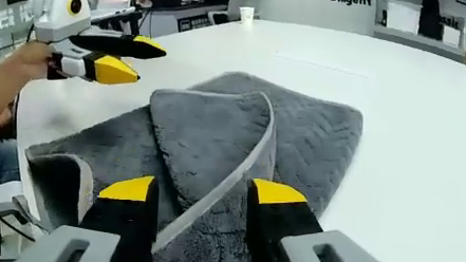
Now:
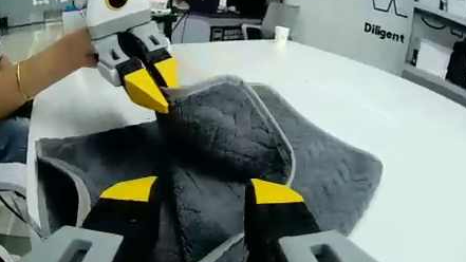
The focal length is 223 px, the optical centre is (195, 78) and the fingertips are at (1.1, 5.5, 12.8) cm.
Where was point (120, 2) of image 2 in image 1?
[77, 8]
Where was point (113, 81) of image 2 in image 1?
[82, 72]
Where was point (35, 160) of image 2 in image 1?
[27, 166]
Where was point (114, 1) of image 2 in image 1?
[73, 8]
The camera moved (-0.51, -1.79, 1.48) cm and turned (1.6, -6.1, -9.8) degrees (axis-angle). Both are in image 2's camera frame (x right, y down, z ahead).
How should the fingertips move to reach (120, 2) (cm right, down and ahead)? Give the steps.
In image 1: (77, 8)
Lens distortion: too large to triangulate
Depth: about 23.0 cm
Right of the camera: about -8.4 cm
Down from the camera: about -8.6 cm
From the fingertips = (right, down, depth) - fingertips = (-8.4, -8.6, 23.0) - (1.1, 5.5, 12.8) = (-9.5, -14.1, 10.2) cm
If I closed now, would that point be between the fingertips? no
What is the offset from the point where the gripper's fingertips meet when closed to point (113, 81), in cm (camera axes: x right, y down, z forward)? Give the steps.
In image 1: (82, 72)
Lens distortion: too large to triangulate
Depth: about 20.8 cm
Right of the camera: about -8.1 cm
Down from the camera: about 0.3 cm
From the fingertips = (right, down, depth) - fingertips = (-8.1, 0.3, 20.8) - (1.1, 5.5, 12.8) = (-9.2, -5.2, 8.0) cm
If I closed now, would that point be between the fingertips? no
